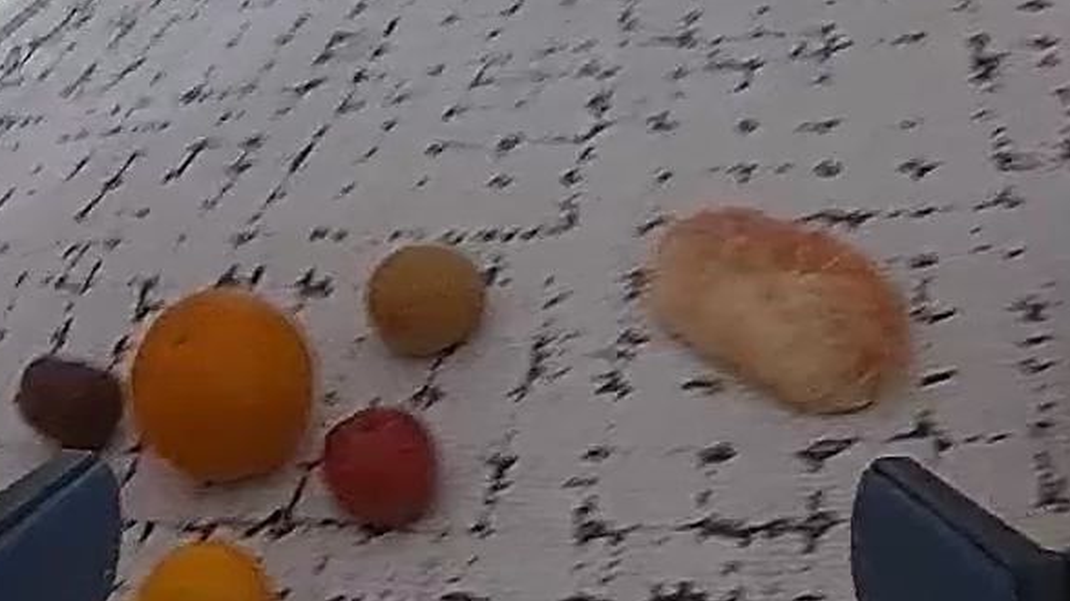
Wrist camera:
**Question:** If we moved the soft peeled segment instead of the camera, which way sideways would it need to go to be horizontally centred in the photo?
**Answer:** Left

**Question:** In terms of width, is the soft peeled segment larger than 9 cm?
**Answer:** No

